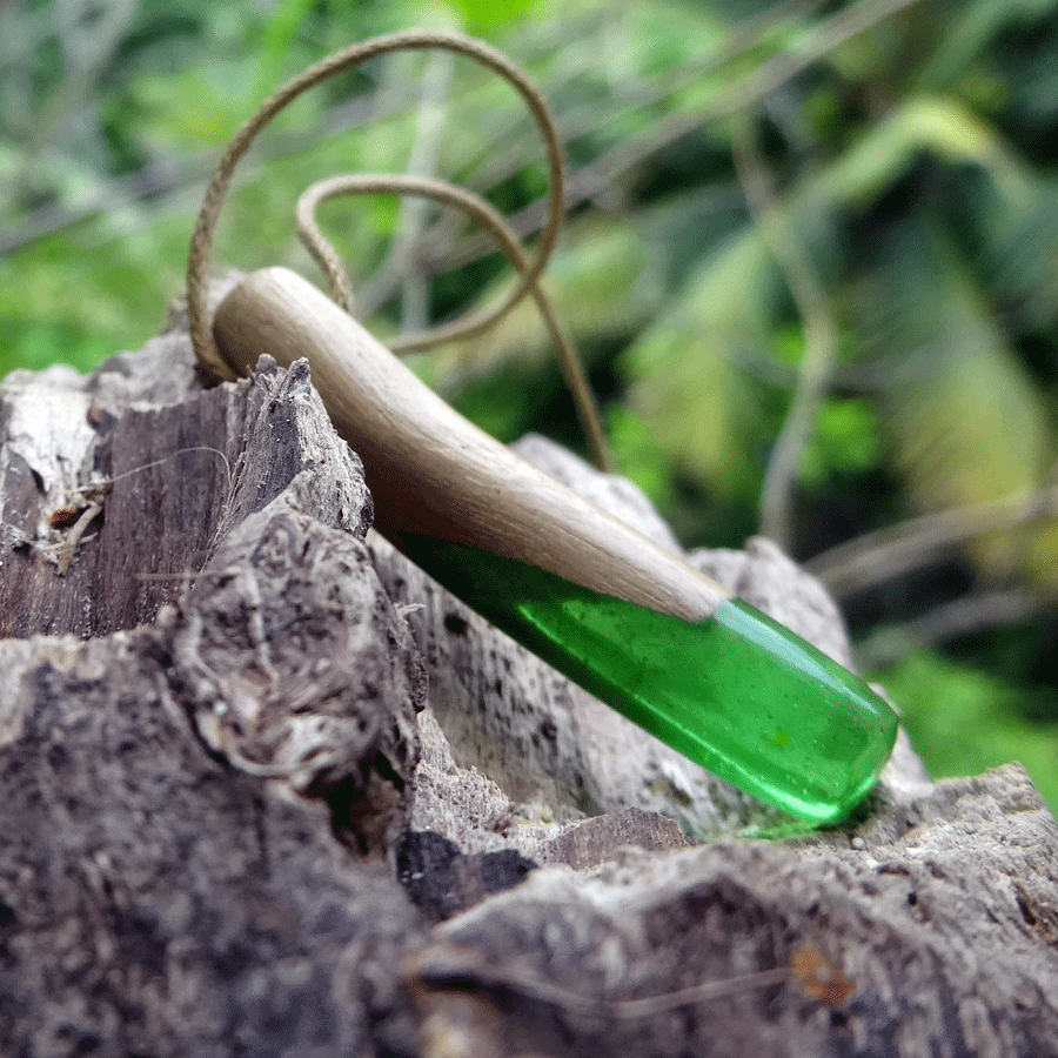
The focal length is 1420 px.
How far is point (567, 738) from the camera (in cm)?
11.4
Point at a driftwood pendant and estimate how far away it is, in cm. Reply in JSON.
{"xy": [575, 574], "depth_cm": 9.8}
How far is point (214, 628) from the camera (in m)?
0.079
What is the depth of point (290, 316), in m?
0.105
